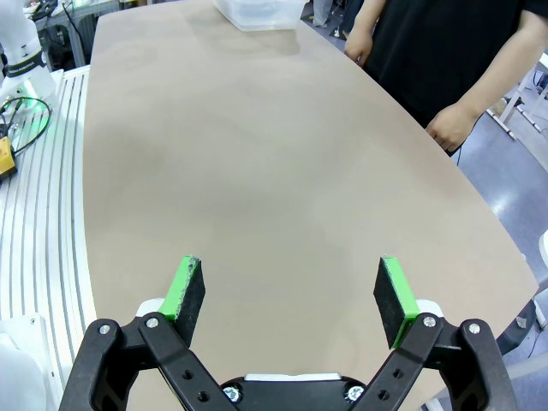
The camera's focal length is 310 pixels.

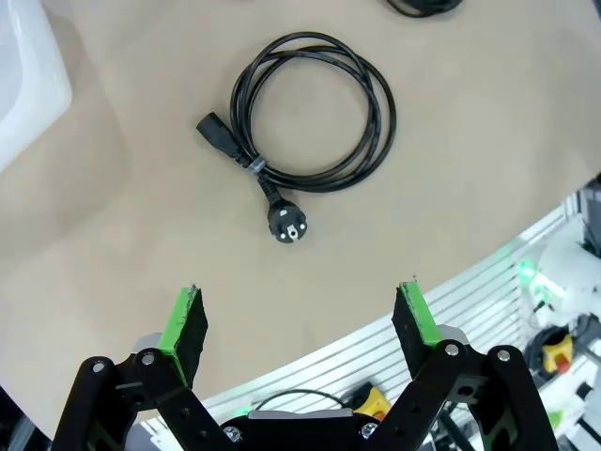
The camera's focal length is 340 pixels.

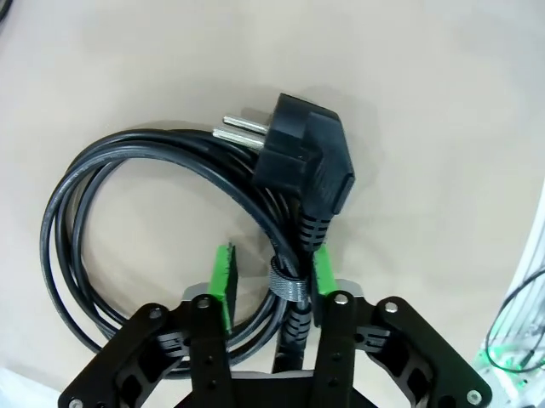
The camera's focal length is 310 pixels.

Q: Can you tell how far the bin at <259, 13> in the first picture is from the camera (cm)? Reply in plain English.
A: The camera is separated from the bin at <259, 13> in the first picture by 65cm.
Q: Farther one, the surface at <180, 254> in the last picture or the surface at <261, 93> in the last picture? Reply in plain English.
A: Comparing the surface at <261, 93> in the last picture and the surface at <180, 254> in the last picture, the more distant object is the surface at <180, 254> in the last picture.
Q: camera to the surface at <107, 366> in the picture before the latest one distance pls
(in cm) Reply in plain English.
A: The depth of the surface at <107, 366> in the picture before the latest one is 9cm.
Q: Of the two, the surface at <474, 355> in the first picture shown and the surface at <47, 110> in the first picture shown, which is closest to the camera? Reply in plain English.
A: Between the surface at <474, 355> in the first picture shown and the surface at <47, 110> in the first picture shown, the one more in the foreground is the surface at <474, 355> in the first picture shown.
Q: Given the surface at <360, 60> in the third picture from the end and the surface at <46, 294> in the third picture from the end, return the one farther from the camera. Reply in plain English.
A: Of the surface at <360, 60> in the third picture from the end and the surface at <46, 294> in the third picture from the end, the one farther from the camera is the surface at <360, 60> in the third picture from the end.
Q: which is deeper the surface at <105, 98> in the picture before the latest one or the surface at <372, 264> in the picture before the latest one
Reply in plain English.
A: Between the surface at <372, 264> in the picture before the latest one and the surface at <105, 98> in the picture before the latest one, the one that lies farther from the camera is the surface at <372, 264> in the picture before the latest one.
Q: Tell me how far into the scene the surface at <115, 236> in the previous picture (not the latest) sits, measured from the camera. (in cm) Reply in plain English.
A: Seen from the camera, the surface at <115, 236> in the previous picture (not the latest) lies at a depth of 33cm.
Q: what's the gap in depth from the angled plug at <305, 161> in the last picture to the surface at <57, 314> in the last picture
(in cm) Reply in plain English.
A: The difference in camera distance, the surface at <57, 314> in the last picture minus the angled plug at <305, 161> in the last picture, is 8cm.
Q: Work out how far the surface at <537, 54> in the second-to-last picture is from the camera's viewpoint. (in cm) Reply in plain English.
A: Looking through the camera, the surface at <537, 54> in the second-to-last picture is about 35cm away.
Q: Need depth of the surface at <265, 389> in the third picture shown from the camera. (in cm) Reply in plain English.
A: The camera depth at the surface at <265, 389> in the third picture shown is 8cm.
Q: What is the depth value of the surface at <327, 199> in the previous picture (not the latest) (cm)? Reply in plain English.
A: The distance from the camera to the surface at <327, 199> in the previous picture (not the latest) is 35cm.
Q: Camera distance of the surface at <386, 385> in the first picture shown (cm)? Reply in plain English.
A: The image puts the surface at <386, 385> in the first picture shown at a depth of 7cm.
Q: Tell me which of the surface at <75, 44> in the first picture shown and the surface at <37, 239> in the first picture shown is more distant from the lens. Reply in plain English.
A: Between the surface at <75, 44> in the first picture shown and the surface at <37, 239> in the first picture shown, the more distant from the lens is the surface at <75, 44> in the first picture shown.
